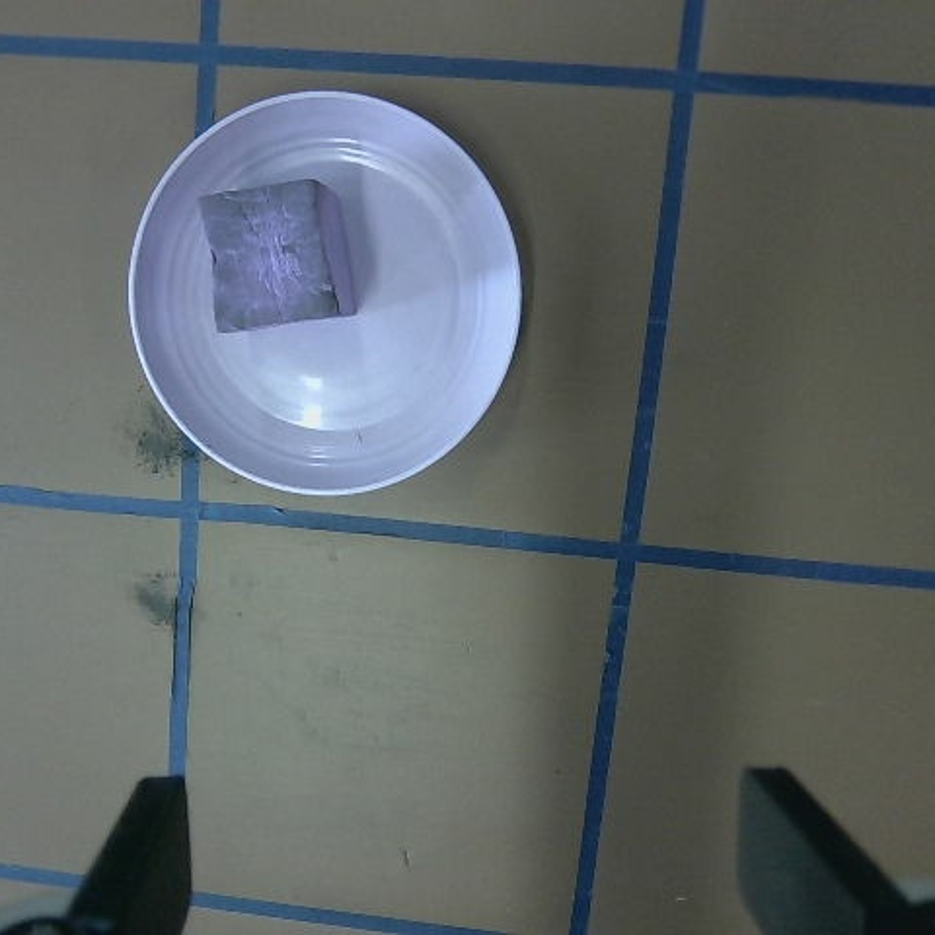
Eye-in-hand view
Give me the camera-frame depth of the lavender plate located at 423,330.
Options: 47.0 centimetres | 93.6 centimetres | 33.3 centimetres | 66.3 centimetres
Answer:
47.0 centimetres
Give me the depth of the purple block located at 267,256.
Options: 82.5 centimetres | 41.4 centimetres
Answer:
41.4 centimetres
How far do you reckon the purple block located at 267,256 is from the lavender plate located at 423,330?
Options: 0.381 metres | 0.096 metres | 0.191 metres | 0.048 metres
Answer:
0.096 metres
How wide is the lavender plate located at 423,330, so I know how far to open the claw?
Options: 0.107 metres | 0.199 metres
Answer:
0.199 metres
